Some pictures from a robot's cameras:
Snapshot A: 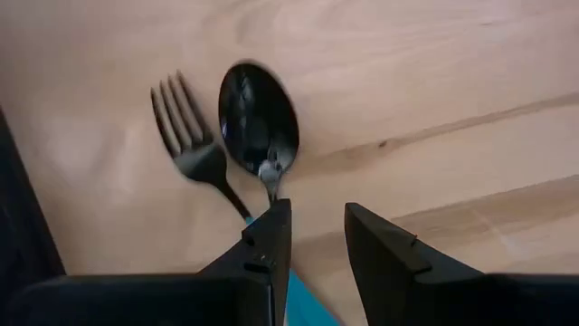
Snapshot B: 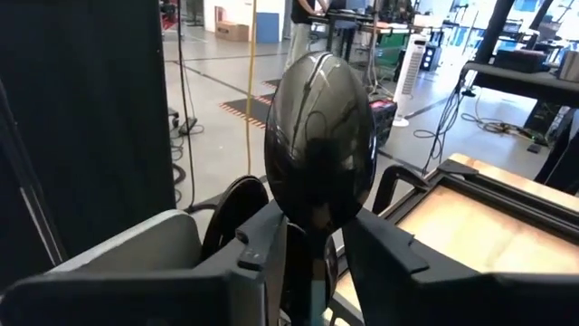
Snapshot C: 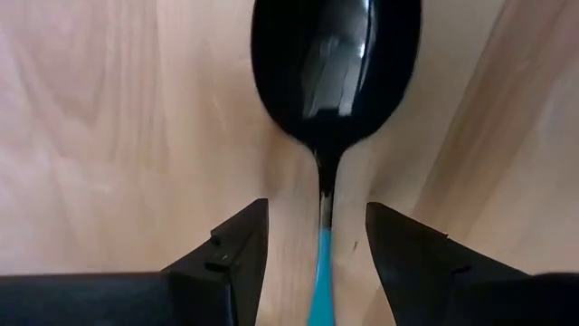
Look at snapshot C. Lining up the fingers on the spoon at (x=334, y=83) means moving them 0.3 cm to the right and 4.8 cm up.
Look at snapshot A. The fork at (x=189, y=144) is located 7.7 cm from the end effector's fingertips.
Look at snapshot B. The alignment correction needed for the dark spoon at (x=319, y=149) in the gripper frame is 0.3 cm to the left and 3.2 cm up.
